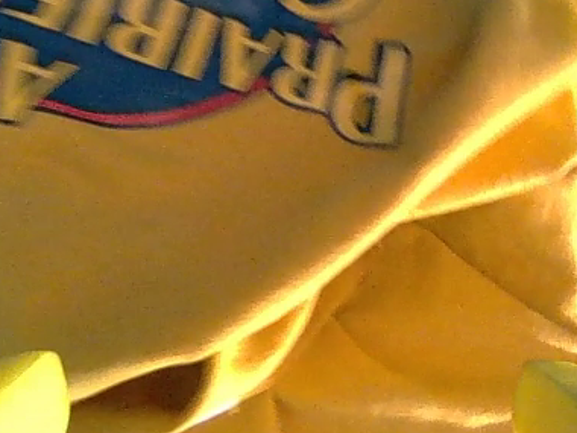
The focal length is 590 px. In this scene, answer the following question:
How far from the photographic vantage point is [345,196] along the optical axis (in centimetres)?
14.9

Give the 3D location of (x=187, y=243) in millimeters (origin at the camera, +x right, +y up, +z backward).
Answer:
(-25, -7, -148)

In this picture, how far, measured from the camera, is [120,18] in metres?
0.16

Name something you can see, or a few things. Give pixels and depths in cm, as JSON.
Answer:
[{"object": "t-shirt", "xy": [252, 204], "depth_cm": 15.3}]

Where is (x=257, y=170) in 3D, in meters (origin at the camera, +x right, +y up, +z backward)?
(-0.008, 0.012, -0.157)

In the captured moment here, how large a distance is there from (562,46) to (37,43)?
0.460 ft

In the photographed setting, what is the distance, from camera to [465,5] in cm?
17.3

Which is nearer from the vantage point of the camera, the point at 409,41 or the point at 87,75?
the point at 87,75

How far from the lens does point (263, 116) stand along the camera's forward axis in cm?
16.2

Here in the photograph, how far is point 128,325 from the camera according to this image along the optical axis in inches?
5.43

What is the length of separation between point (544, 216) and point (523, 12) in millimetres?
58

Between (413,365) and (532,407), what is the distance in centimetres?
8.6

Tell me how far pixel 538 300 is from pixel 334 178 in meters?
0.07

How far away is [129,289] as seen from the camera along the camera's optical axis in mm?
144

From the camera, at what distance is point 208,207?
152 millimetres

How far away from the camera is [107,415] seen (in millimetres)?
142

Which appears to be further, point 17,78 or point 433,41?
point 433,41
